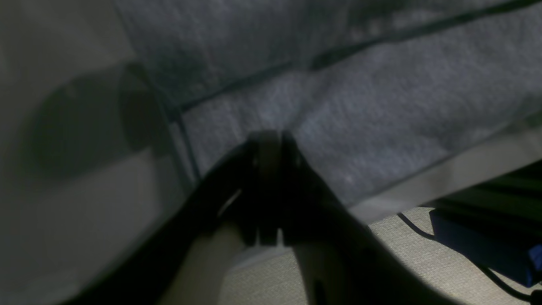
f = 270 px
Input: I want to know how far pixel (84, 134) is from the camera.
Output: Approx. 112 mm
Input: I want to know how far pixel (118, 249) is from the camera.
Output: Approx. 117 mm
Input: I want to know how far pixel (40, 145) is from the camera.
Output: Approx. 111 mm
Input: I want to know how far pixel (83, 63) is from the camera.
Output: Approx. 111 mm
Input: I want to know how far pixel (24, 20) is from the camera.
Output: Approx. 107 mm
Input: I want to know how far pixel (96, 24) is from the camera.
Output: Approx. 110 mm
